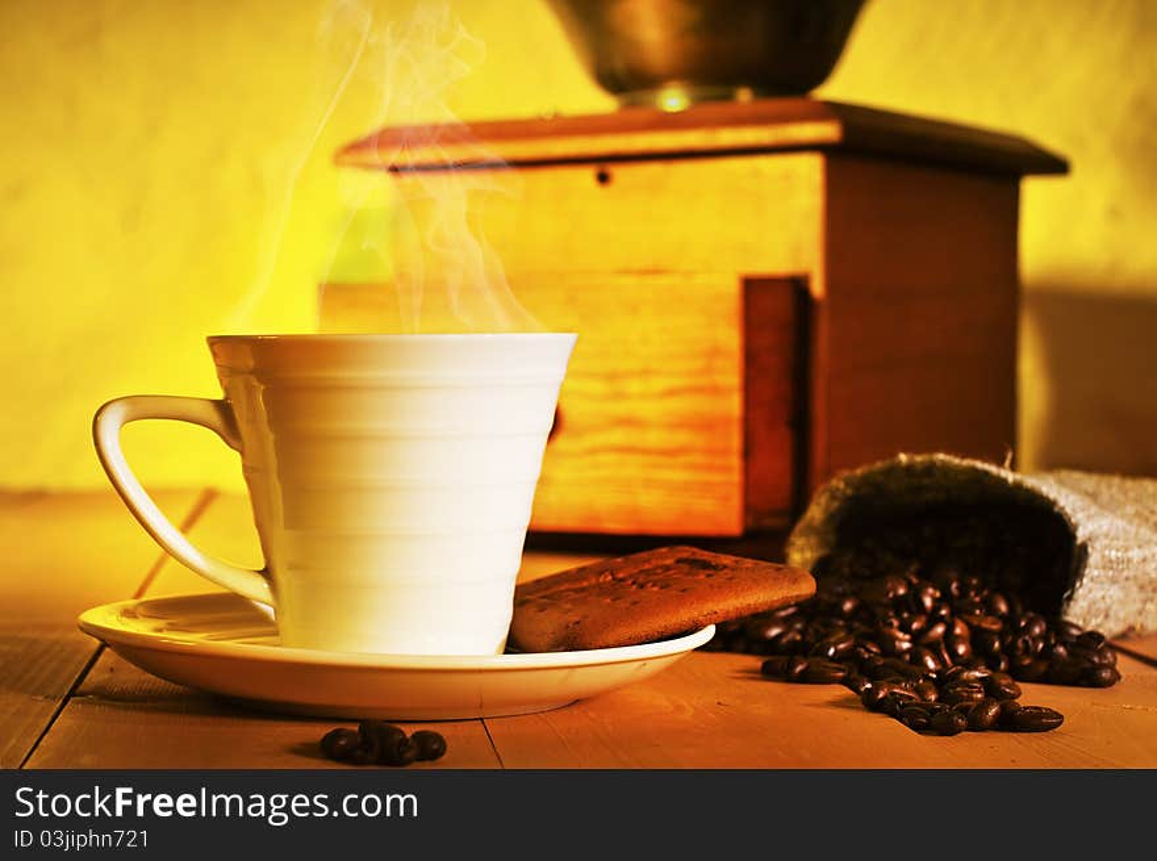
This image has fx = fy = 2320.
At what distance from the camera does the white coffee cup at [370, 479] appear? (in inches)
19.3 inches
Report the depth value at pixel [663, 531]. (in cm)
72.7 centimetres
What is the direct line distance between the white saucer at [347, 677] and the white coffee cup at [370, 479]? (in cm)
4.4 centimetres
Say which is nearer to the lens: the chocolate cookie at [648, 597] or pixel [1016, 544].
the chocolate cookie at [648, 597]
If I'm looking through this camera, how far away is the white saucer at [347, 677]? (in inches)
18.6 inches
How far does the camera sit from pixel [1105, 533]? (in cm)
60.6 centimetres
